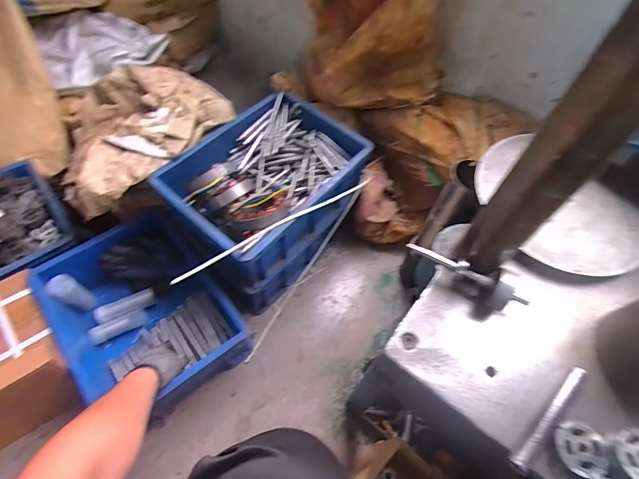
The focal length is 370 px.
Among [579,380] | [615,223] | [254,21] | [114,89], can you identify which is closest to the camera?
[579,380]

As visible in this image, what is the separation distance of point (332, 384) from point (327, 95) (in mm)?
712

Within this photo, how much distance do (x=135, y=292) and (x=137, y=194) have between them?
0.857ft

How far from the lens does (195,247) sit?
91.1 cm

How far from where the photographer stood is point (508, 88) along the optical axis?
0.914 metres

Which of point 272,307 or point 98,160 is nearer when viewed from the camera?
point 98,160

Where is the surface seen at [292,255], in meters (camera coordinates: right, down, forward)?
(-0.060, 0.037, 0.863)

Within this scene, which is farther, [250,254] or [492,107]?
[492,107]

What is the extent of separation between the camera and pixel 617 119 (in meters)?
0.270

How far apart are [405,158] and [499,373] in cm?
62.7

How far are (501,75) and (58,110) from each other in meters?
1.264

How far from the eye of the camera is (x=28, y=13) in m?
0.994

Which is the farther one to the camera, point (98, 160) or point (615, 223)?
point (98, 160)

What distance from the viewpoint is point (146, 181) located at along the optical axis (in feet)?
2.615

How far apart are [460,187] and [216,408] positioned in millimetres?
681

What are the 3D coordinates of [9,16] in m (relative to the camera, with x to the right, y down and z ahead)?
(-0.851, -0.613, 1.056)

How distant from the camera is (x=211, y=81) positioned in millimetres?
1319

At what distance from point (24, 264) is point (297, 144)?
650 mm

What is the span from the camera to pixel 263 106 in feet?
3.041

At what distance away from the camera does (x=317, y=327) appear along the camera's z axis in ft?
3.012

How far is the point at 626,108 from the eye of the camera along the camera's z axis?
26.3cm

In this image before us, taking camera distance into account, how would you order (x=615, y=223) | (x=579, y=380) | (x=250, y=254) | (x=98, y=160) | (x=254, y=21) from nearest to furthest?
(x=579, y=380), (x=615, y=223), (x=250, y=254), (x=98, y=160), (x=254, y=21)

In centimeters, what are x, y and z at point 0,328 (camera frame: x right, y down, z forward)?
(-61.5, 17.3, 74.3)
